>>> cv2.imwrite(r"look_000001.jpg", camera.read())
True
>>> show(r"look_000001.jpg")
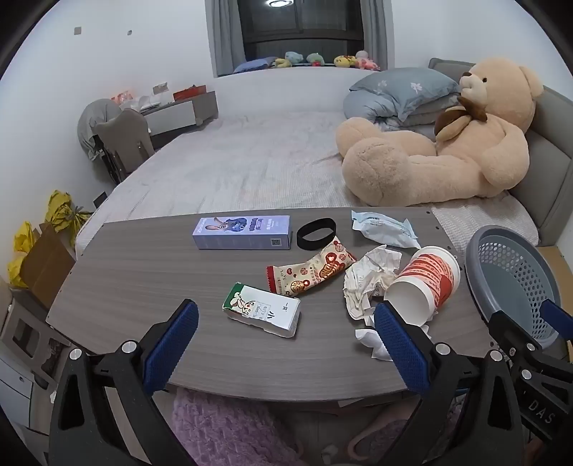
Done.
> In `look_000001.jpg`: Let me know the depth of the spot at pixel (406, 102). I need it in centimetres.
79.9 centimetres
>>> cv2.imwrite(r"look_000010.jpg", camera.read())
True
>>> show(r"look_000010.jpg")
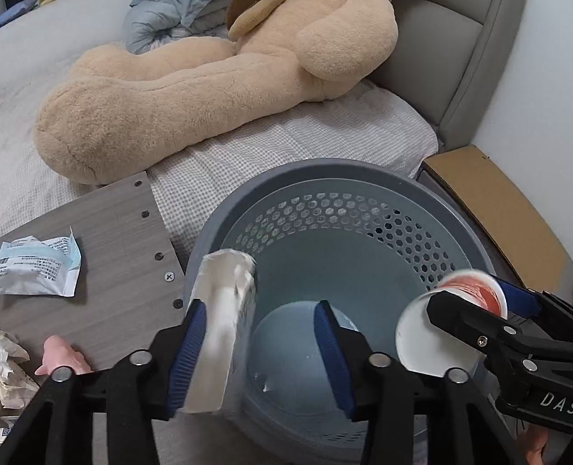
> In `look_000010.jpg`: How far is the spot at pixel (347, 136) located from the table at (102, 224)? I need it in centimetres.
48.8 centimetres
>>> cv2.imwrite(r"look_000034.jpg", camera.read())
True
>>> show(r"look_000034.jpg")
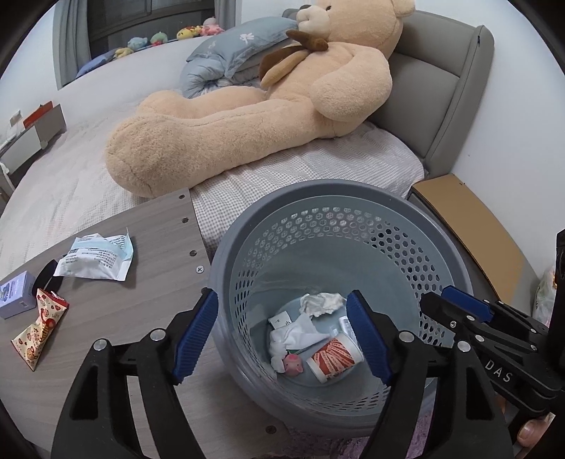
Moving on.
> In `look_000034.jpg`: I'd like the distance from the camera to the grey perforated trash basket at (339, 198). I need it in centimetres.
26.3 centimetres
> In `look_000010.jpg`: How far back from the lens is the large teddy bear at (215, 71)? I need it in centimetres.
42.1 centimetres
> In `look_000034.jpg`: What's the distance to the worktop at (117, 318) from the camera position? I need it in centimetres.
15.5 centimetres
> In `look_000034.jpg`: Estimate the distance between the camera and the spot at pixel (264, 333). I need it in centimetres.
35.3 centimetres
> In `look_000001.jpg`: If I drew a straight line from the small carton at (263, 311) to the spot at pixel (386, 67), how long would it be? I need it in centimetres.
206.0 centimetres
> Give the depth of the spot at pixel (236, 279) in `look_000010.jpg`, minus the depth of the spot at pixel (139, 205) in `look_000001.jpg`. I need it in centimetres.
-53.6 centimetres
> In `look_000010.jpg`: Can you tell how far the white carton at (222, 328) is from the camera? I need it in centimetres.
11.5 centimetres
